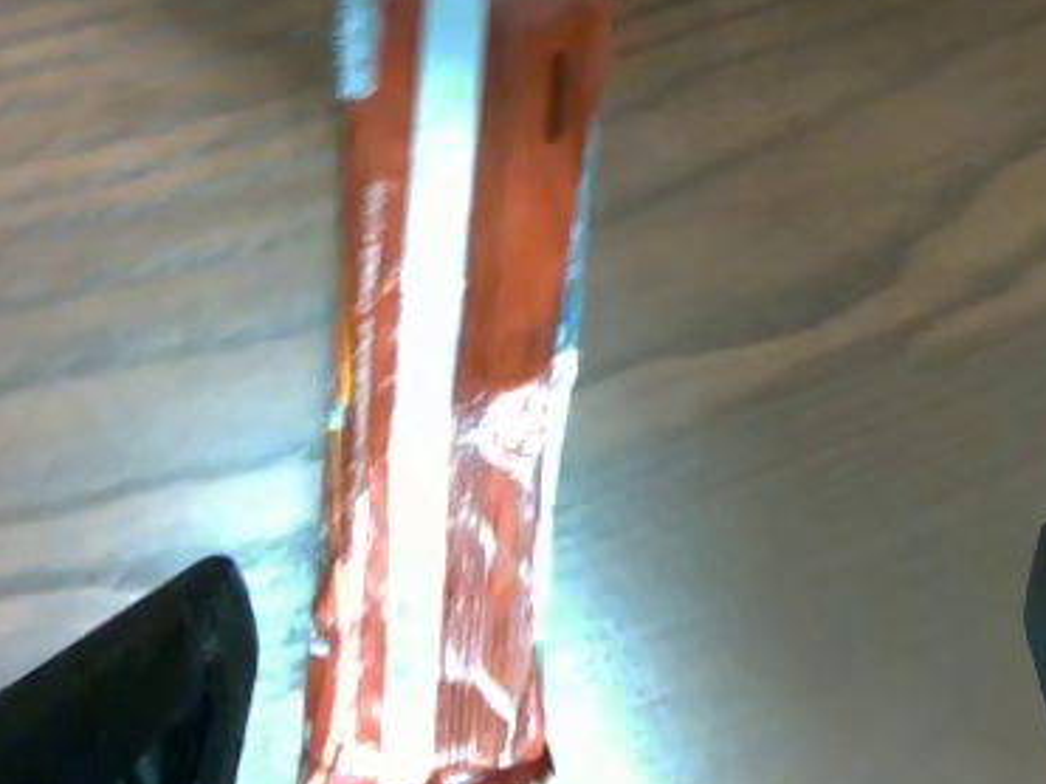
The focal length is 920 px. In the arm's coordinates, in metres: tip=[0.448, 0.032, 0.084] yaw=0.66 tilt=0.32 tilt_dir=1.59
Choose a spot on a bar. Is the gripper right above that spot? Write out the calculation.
Bar: pixel (446, 348)
Where the gripper would land: (546, 424)
Gap right in the image ≈ -0.016 m
Gap up in the image ≈ 0.015 m
Image right, in the arm's axes = (cos(yaw), sin(yaw)) = (cos(0.66), sin(0.66)) = (0.790, 0.613)
Image up, in the arm's axes = (-sin(yaw), cos(yaw)) = (-0.613, 0.790)
Move = gap right · image right + gap up · image up = -0.016 · (0.790, 0.613) + 0.015 · (-0.613, 0.790) = (-0.022, 0.002) m
Goal = tip + move = (0.448, 0.032) + (-0.022, 0.002) = (0.426, 0.034) m
Length of the move = √((-0.022)² + 0.002²) = 0.022 m
Lined up (within 0.02 m)? 0.022 ≥ 0.02, so no
